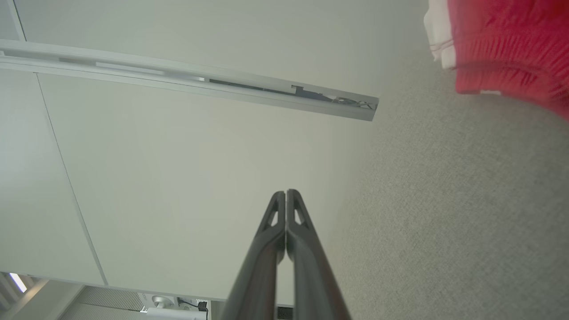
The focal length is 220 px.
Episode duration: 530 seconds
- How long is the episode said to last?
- 530 seconds
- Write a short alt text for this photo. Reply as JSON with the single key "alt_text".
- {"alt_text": "A gripper's two fingers in front of pale panels and a grey surface, with red gathered fabric in the upper right corner."}
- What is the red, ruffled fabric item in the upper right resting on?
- A plain grey surface
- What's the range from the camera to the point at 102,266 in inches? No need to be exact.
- Roughly 36 inches from the viewpoint.
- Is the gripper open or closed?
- Closed
